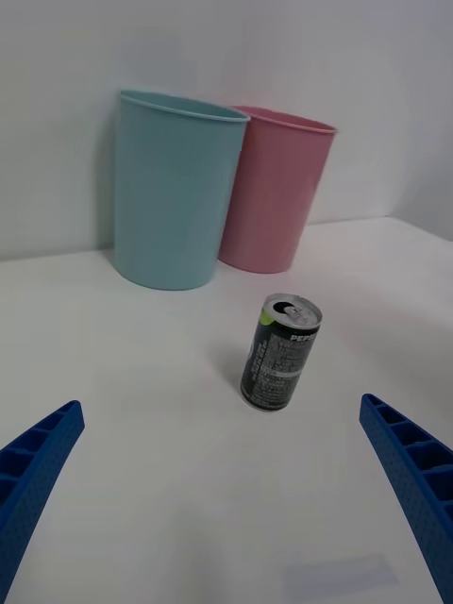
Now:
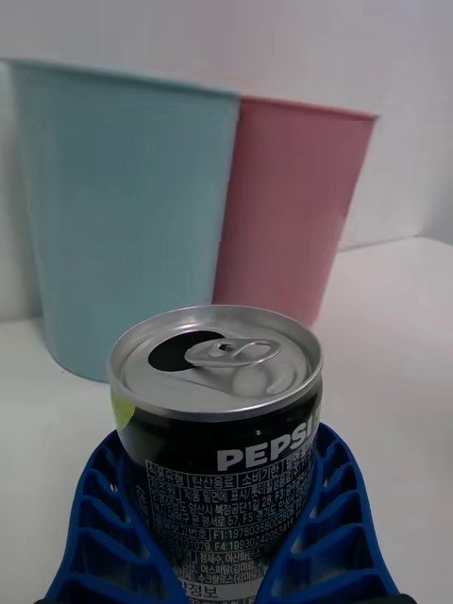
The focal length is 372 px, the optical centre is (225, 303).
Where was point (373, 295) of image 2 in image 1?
[336, 256]
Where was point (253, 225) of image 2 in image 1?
[251, 197]
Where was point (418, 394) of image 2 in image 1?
[347, 313]
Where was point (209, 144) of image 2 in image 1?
[228, 149]
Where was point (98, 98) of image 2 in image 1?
[173, 124]
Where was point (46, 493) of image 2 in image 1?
[131, 333]
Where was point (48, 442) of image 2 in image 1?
[126, 313]
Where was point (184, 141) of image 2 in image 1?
[215, 148]
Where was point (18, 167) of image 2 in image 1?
[105, 150]
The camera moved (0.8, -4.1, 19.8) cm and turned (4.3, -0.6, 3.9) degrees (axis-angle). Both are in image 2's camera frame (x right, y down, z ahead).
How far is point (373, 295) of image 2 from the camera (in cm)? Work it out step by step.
Same point in image 1: (336, 256)
Lens distortion: small
Without the rotation = (336, 256) rotated by (-4.3, 0.6, -3.9) degrees = (337, 277)
Parallax in x = 337 − 373 = -36 px
Pixels from centre = 337 − 225 = 112 px
Depth = (focal length × move right − pixels from centre × move ahead) ÷ parallax = (372 × 0.8 − 112 × 19.8) ÷ (-36) = (297.6 − 2217.6) ÷ (-36) = -1920 ÷ (-36) = 53.3 cm
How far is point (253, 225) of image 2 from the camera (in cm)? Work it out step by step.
Same point in image 1: (251, 197)
Lens distortion: small
Without the rotation = (251, 197) rotated by (-4.3, 0.6, -3.9) degrees = (248, 225)
Parallax in x = 248 − 253 = -5 px, too small to triangulate
Depth by eye ≈ 34.7 cm
